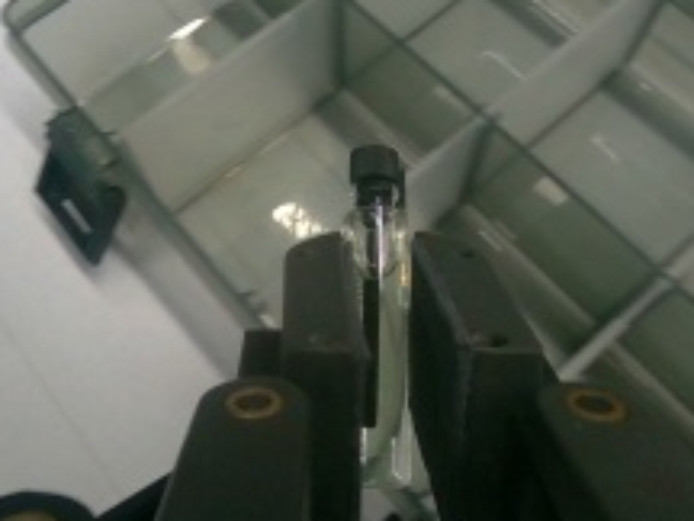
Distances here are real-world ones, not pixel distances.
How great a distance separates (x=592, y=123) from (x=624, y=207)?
2.5 cm

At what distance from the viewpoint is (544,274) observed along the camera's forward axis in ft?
0.57

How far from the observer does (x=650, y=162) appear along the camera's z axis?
18.7cm

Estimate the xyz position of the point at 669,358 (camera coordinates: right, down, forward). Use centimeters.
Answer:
(6.9, 2.1, 15.3)

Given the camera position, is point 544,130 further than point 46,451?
Yes

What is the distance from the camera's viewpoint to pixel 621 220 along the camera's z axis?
0.597 ft

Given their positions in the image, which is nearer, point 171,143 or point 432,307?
point 432,307

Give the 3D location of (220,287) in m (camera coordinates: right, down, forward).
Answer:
(-0.025, 0.005, 0.138)

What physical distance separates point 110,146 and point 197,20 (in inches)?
3.07

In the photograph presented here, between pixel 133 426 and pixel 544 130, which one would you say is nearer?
pixel 133 426

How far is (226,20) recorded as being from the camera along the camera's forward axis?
0.21 metres

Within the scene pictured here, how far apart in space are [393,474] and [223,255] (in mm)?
102

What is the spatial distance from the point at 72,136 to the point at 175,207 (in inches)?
1.35

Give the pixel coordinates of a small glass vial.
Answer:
[377, 252]

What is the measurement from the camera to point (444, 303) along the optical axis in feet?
0.27

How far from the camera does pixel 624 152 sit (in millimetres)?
189

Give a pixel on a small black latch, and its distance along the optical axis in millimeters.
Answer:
[78,188], 166 millimeters

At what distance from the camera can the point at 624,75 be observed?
7.74 inches

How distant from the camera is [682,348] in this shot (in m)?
0.15
